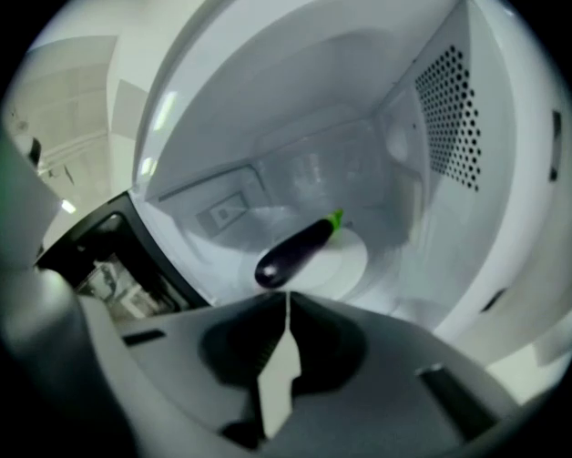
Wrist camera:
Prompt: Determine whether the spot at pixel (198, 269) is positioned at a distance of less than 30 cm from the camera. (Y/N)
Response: Y

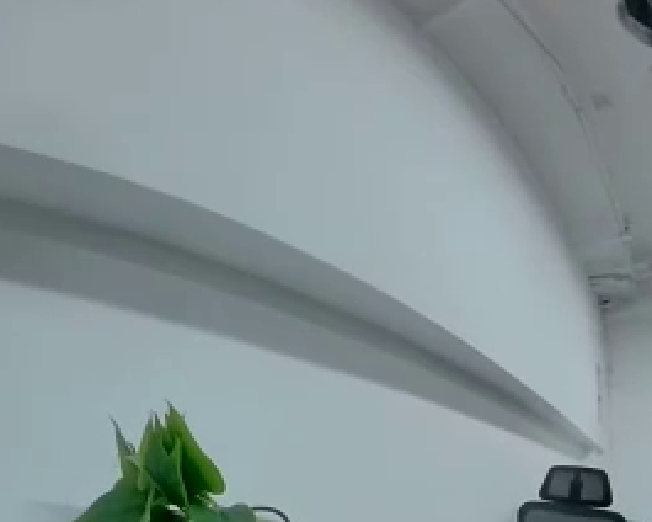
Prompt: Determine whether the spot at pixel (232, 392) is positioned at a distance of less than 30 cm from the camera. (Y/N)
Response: N

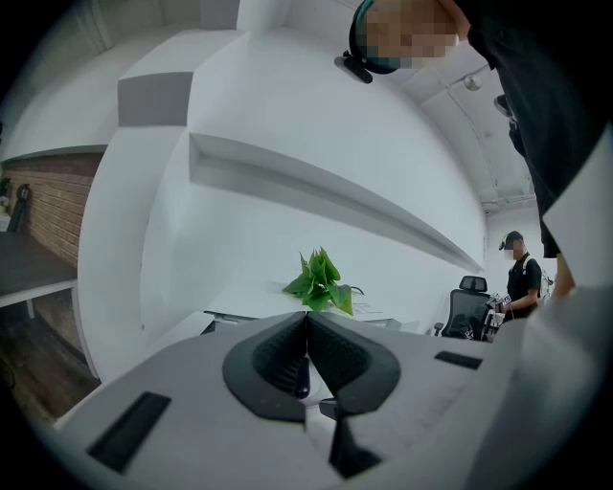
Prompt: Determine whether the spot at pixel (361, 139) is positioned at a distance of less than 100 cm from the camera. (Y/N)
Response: Y

